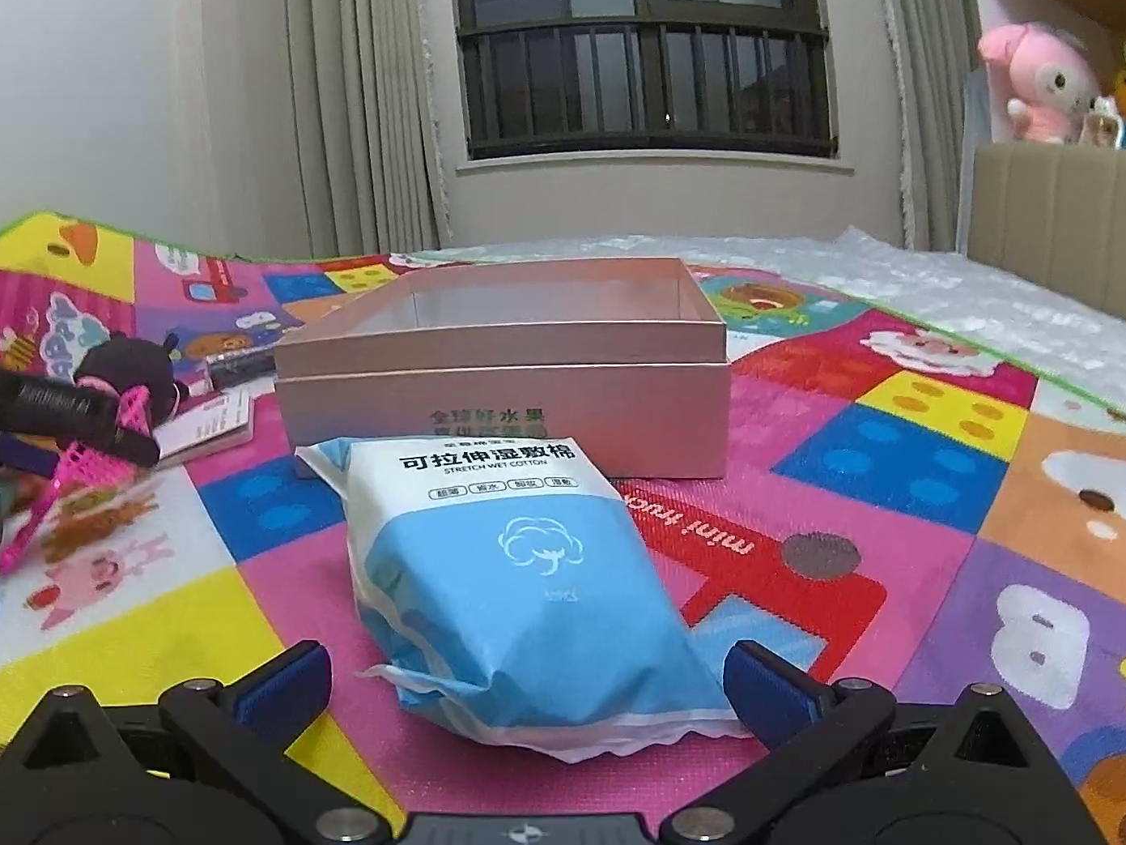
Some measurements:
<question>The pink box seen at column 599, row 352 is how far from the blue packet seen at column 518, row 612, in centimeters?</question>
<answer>14.7 centimeters</answer>
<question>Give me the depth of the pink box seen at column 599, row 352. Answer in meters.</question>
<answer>0.231 meters</answer>
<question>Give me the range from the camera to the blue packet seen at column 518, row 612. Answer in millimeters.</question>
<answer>110 millimeters</answer>
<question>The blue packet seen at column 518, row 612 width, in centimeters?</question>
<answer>6.3 centimeters</answer>
